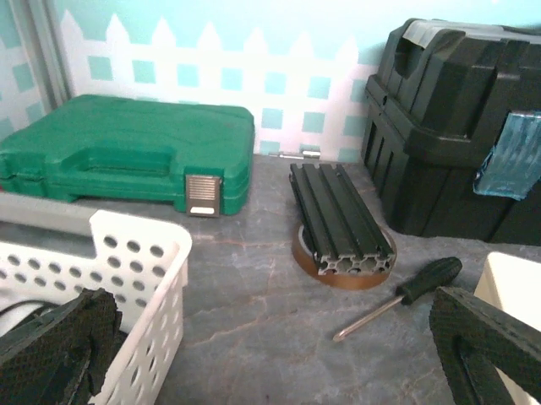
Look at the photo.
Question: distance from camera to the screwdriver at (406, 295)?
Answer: 0.260 metres

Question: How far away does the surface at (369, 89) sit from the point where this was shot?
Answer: 0.428 metres

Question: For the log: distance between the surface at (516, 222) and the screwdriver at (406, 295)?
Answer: 0.163 metres

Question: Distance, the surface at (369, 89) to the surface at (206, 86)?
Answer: 0.228 metres

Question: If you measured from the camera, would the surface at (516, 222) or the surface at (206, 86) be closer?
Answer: the surface at (516, 222)

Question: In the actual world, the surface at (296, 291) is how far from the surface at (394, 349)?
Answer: 0.083 metres

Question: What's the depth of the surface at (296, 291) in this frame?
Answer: 0.269 metres

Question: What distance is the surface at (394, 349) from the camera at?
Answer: 0.230 metres

